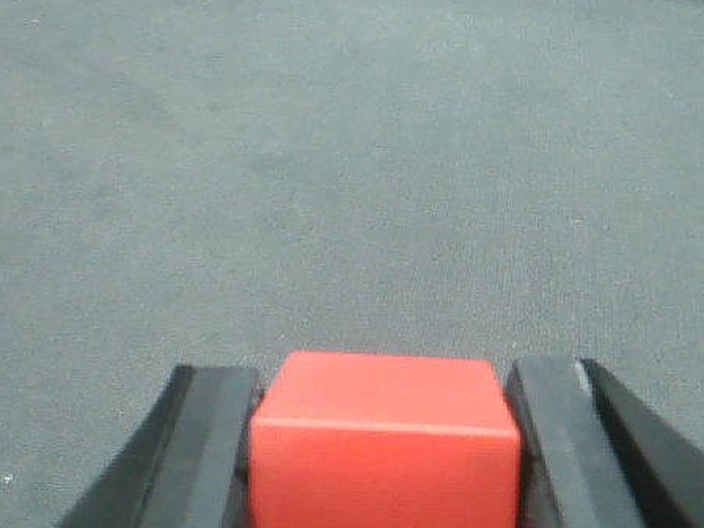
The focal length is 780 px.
Where along the depth axis is the magnetic block at pixel [385, 497], counting from the camera?
A. 4.6 cm
B. 9.9 cm
C. 2.1 cm
B
I'd like to know which is nearer the camera: the point at [96, 497] or the point at [33, 362].
A. the point at [96, 497]
B. the point at [33, 362]
A
Is the point at [132, 18] at less than 100 cm from the camera?
A. Yes
B. No
A
How far does the camera sit from the point at [319, 137]?
A. 63.4 cm
B. 103.6 cm
C. 169.4 cm
D. 276.9 cm
A
Please report the distance between the lens and the point at [695, 69].
A. 116.3 cm
B. 72.6 cm
B
